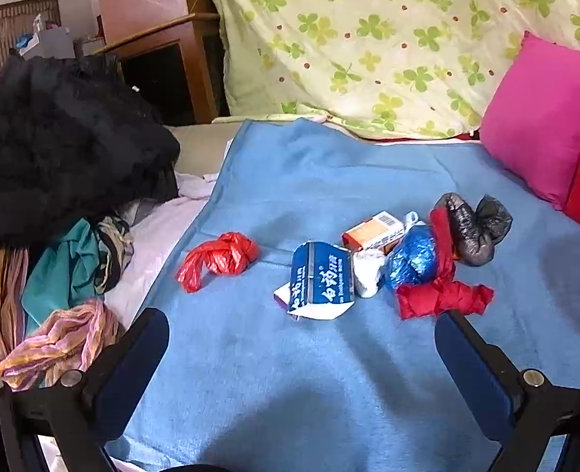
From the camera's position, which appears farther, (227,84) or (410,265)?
(227,84)

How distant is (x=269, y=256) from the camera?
0.484 m

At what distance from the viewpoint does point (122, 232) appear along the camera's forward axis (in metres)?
0.575

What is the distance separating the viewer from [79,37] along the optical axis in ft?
9.928

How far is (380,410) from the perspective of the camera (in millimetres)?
269

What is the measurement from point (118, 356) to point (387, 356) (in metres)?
0.308

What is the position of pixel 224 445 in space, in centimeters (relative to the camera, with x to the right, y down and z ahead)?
(-6.9, 21.7, 26.7)

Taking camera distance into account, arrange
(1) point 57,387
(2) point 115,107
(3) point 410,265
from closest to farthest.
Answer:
(1) point 57,387 < (3) point 410,265 < (2) point 115,107

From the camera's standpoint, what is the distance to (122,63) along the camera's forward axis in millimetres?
902

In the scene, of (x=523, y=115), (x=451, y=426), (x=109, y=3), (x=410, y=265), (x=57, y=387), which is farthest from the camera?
(x=109, y=3)

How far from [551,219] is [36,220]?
0.922 m

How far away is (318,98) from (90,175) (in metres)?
0.692

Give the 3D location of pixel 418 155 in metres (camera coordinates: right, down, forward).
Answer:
(0.318, -0.196, 0.713)

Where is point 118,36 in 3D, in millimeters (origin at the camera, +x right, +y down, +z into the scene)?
(-624, -700, 830)

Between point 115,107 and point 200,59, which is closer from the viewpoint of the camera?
point 115,107

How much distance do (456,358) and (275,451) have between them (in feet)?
0.825

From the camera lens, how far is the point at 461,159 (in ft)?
2.200

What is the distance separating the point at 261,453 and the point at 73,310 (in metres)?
0.306

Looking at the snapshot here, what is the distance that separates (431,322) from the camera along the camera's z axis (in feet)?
1.125

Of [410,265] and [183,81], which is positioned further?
[183,81]

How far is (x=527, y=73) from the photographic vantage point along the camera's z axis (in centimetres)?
50.3

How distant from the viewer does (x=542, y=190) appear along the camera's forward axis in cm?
48.0

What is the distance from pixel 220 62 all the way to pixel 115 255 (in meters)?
0.848
